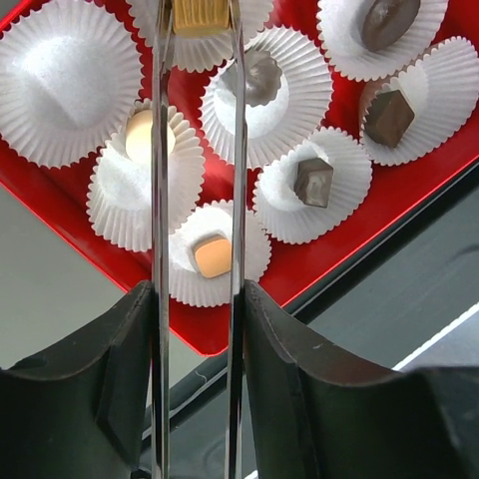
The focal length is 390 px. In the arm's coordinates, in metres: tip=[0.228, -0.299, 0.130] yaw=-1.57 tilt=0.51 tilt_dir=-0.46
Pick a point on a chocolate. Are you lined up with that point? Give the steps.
Chocolate: pixel (390, 19)
Where the gripper would land: (161, 213)
Error right in the image ≈ 0.135 m
Error up in the image ≈ 0.102 m
Image right, in the arm's axes = (cos(yaw), sin(yaw)) = (cos(-1.57), sin(-1.57)) = (0.001, -1.000)
Image up, in the arm's axes = (-sin(yaw), cos(yaw)) = (1.000, 0.001)
Move = error right × image right + error up × image up = 0.135 × (0.001, -1.000) + 0.102 × (1.000, 0.001) = (0.102, -0.135) m
Goal = tip + move = (0.228, -0.299) + (0.102, -0.135) = (0.330, -0.434) m
Length of the move = √(0.102² + (-0.135)²) = 0.169 m
Lined up (within 0.02 m)? 0.169 ≥ 0.02, so no
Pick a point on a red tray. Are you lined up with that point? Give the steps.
Red tray: pixel (53, 194)
Where the gripper would land: (161, 213)
Error right in the image ≈ -0.059 m
Error up in the image ≈ 0.016 m
Image right, in the arm's axes = (cos(yaw), sin(yaw)) = (cos(-1.57), sin(-1.57)) = (0.001, -1.000)
Image up, in the arm's axes = (-sin(yaw), cos(yaw)) = (1.000, 0.001)
Move = error right × image right + error up × image up = -0.059 × (0.001, -1.000) + 0.016 × (1.000, 0.001) = (0.016, 0.059) m
Goal = tip + move = (0.228, -0.299) + (0.016, 0.059) = (0.244, -0.240) m
Length of the move = √(0.016² + 0.059²) = 0.061 m
Lined up (within 0.02 m)? 0.061 ≥ 0.02, so no
